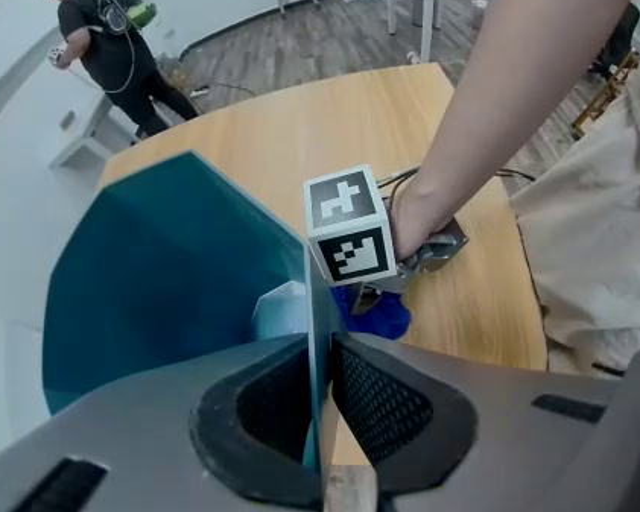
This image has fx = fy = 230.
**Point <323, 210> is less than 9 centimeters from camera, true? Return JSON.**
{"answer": false}

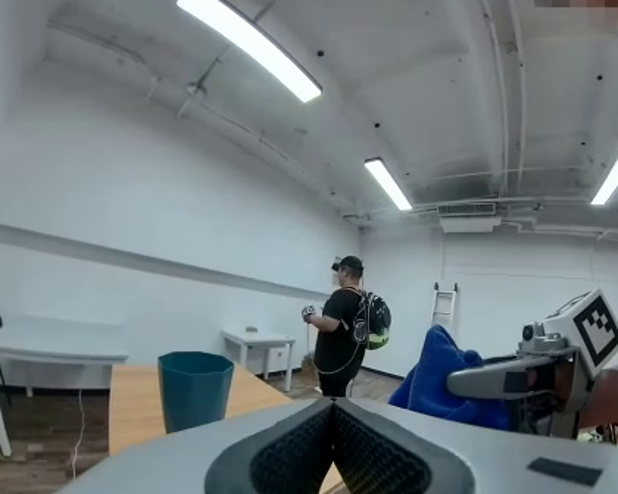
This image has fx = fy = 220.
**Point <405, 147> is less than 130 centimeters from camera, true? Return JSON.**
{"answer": false}

